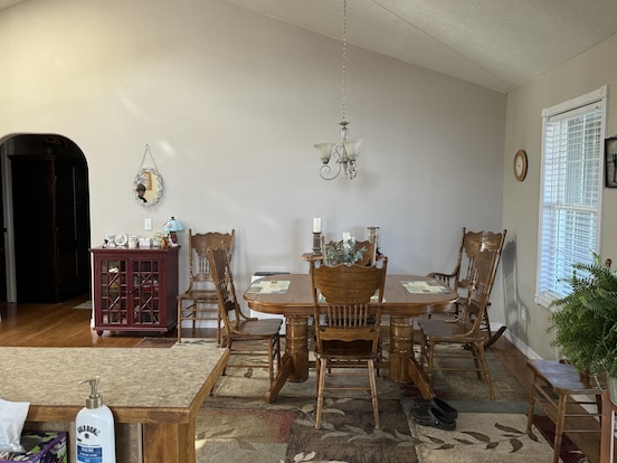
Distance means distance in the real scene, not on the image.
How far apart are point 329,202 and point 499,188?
1700mm

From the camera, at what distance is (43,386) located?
140 cm

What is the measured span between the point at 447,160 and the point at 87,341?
389cm

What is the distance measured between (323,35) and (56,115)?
2.81m

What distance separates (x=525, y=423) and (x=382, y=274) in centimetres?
131

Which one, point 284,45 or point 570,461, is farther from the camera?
point 284,45

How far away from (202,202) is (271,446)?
2.98 m

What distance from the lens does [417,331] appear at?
5.22 metres

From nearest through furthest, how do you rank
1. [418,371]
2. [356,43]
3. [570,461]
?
1. [570,461]
2. [418,371]
3. [356,43]

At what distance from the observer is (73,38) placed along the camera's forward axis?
214 inches

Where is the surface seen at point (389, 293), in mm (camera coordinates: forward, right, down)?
(3795, 566, 432)

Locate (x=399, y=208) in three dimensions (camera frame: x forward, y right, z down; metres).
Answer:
(5.43, 0.91, -0.23)

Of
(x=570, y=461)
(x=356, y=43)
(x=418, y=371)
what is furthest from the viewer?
(x=356, y=43)

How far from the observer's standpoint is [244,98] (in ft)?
17.7

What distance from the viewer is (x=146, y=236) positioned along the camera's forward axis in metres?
5.57

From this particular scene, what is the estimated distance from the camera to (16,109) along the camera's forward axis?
552 cm

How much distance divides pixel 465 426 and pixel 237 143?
3395 millimetres

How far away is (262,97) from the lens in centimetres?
539

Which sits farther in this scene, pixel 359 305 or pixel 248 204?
pixel 248 204

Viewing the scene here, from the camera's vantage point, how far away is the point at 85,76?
545cm

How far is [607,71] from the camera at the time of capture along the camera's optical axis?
325cm

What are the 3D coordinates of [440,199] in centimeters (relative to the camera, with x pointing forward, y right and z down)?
(541, 133, -32)
